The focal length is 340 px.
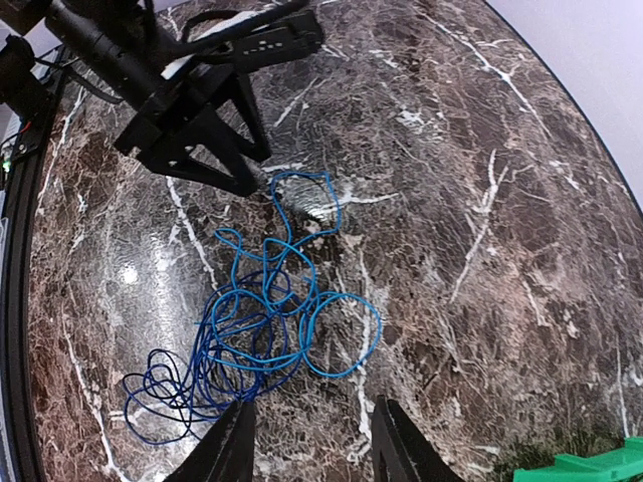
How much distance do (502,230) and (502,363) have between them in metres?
0.118

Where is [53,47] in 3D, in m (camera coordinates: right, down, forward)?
(-0.536, -0.402, 0.495)

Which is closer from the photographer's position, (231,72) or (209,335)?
(231,72)

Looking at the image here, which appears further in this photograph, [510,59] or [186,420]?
[510,59]

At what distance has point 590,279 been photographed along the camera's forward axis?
25.6 cm

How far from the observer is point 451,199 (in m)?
0.297

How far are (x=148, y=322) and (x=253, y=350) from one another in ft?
0.331

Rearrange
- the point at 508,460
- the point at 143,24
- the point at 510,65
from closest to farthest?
the point at 143,24 → the point at 508,460 → the point at 510,65

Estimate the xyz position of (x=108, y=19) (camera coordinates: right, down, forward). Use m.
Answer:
(-0.120, -0.131, 0.149)

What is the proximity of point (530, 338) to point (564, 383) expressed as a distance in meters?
0.055

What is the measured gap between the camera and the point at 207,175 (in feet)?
0.771

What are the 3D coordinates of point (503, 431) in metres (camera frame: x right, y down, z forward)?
(0.155, 0.153, 0.220)

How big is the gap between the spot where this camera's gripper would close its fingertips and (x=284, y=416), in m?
0.171

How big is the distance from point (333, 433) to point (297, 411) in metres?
0.032

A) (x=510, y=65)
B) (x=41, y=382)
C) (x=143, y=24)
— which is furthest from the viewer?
(x=510, y=65)

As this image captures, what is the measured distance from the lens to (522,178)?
0.300 metres

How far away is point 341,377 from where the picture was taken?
0.250 metres

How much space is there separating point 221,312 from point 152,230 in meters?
0.112

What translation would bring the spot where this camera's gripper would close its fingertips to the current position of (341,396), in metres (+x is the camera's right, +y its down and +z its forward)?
(0.022, 0.066, 0.151)

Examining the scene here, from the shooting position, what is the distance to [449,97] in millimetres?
342

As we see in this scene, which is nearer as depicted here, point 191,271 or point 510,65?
point 191,271

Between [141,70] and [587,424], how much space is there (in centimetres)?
44.5

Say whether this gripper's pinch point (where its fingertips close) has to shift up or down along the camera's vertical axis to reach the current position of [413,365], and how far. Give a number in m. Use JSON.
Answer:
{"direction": "down", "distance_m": 0.044}

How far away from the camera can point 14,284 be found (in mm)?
300

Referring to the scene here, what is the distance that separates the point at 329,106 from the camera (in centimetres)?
34.7

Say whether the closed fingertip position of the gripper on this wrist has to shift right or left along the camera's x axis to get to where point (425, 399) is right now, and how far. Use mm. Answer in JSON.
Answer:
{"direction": "right", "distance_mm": 87}

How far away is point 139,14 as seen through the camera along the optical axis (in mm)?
170
